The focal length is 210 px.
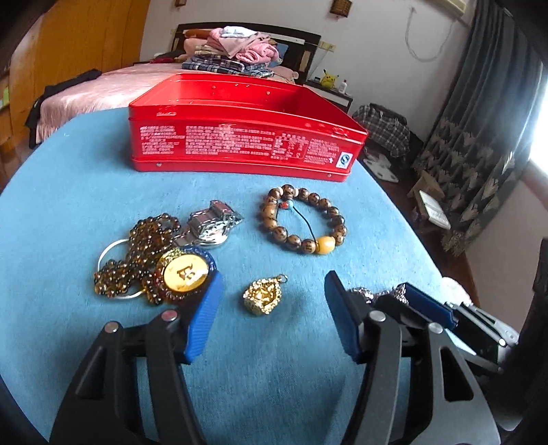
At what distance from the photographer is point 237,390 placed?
7.9 centimetres

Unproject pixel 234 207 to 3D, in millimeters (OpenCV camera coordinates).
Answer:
(-33, -14, 168)

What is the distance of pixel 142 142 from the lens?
15.1cm

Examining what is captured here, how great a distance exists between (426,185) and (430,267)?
1467mm

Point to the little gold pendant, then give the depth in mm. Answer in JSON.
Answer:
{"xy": [261, 296], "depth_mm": 114}

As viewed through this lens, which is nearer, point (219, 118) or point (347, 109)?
point (219, 118)

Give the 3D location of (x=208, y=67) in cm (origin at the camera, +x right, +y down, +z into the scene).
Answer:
(-43.2, -101.7, 103.1)

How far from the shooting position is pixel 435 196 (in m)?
1.20

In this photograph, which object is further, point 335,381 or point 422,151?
point 422,151

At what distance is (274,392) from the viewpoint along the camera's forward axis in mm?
82

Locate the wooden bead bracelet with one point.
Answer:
(303,219)

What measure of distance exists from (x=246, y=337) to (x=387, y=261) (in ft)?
0.45

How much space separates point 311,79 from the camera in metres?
1.87

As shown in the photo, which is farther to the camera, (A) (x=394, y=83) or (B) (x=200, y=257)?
(A) (x=394, y=83)

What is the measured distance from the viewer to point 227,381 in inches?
3.22

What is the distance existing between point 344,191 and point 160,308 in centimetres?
21.0

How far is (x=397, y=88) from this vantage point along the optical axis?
63.71 inches

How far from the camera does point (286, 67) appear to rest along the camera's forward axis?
68.27 inches

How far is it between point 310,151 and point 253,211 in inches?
3.40
